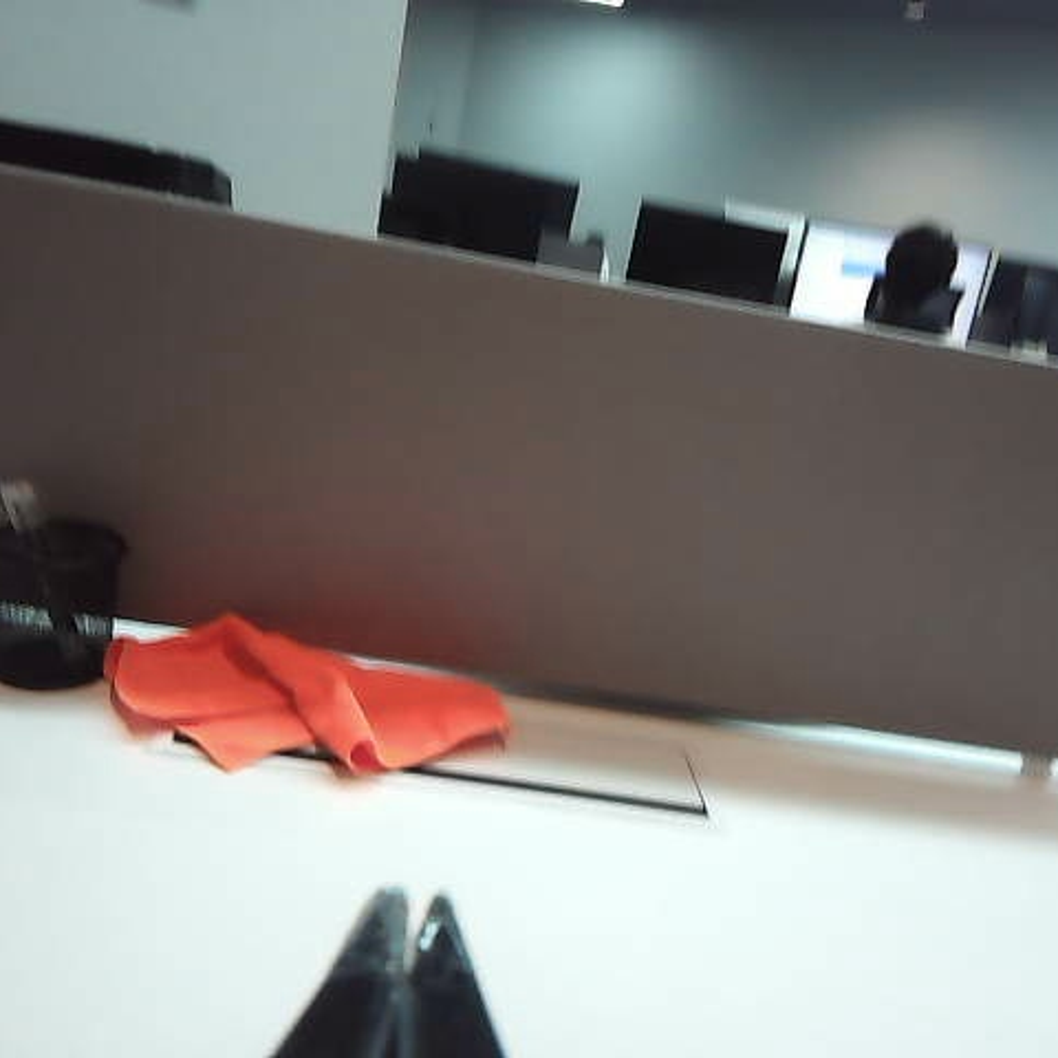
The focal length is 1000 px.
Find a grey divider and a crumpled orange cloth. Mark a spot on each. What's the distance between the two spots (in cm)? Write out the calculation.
Grey divider: pixel (492, 488), depth ~ 74.7 cm
Crumpled orange cloth: pixel (305, 695), depth ~ 72.0 cm
Offset in the image plane ~ 20.2 cm
Depth offset = 74.7 - 72.0 = 2.7 cm
Distance = sqrt(offset in the image plane**2 + depth offset**2) = sqrt(20.2**2 + 2.7**2) = 20.4 cm
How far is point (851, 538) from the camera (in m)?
0.763
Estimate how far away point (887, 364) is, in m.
0.719
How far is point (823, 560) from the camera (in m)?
0.770
